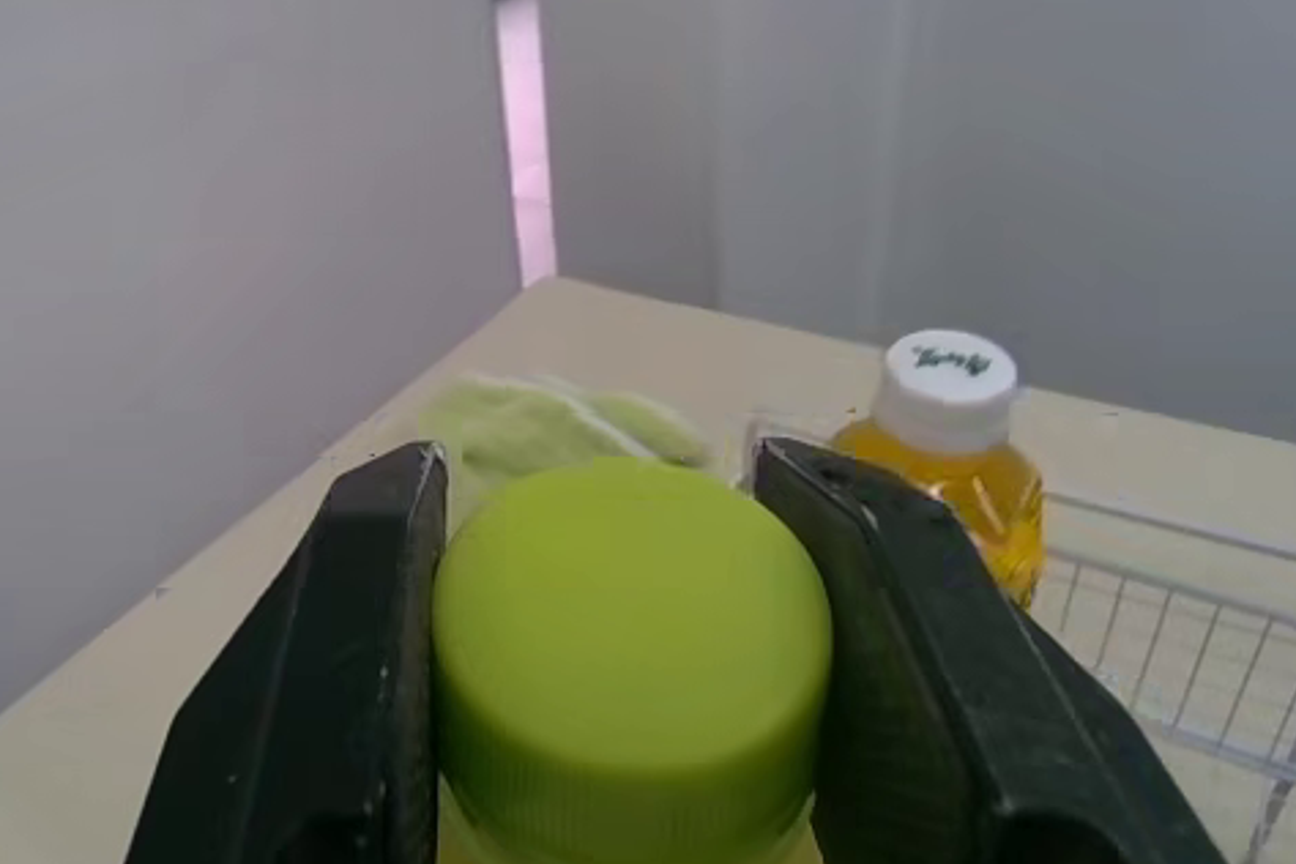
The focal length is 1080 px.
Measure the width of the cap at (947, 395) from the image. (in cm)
About 2.9 cm across.

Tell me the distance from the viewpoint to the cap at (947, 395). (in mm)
It's roughly 243 mm from the lens.

